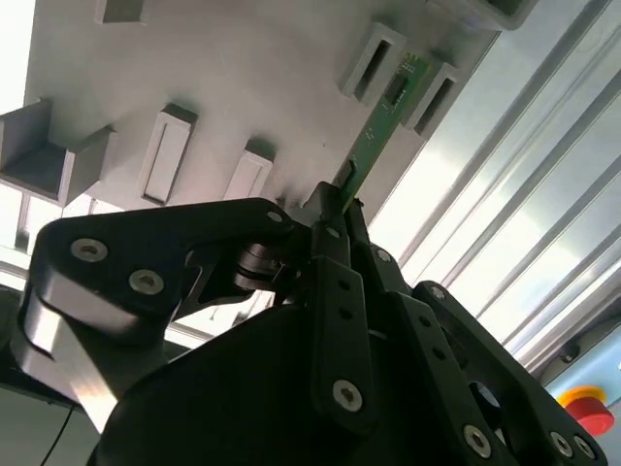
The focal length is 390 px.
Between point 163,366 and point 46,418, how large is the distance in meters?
1.41

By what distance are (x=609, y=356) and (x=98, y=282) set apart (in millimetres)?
335

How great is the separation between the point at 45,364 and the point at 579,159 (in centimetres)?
27.6

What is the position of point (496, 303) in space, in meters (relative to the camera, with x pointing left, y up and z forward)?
(-0.141, -0.055, 0.289)

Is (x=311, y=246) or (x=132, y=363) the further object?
(x=311, y=246)

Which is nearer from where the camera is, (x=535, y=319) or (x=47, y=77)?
(x=47, y=77)

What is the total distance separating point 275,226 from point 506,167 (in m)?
0.18

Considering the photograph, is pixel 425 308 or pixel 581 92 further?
pixel 581 92

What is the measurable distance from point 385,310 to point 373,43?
12.8 centimetres

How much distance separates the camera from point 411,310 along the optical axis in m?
0.10

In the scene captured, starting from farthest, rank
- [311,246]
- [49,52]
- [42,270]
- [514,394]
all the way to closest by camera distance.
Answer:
[49,52] > [311,246] > [514,394] > [42,270]

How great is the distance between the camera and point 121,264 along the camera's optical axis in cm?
7.5

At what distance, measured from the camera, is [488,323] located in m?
0.30

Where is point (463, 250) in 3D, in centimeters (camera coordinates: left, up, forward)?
(-10.7, -1.4, 26.5)

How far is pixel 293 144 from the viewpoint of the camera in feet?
0.71

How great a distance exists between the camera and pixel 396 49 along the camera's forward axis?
0.576 ft

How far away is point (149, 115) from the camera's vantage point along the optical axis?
0.685 feet

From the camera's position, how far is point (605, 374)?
0.917 ft

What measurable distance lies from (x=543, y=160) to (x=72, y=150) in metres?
0.26

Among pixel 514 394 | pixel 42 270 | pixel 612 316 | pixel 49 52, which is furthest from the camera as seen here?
pixel 612 316

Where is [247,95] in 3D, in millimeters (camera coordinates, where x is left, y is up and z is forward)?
(33, 72, 204)

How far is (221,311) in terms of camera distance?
29.1 centimetres

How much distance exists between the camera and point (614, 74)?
20.7 cm
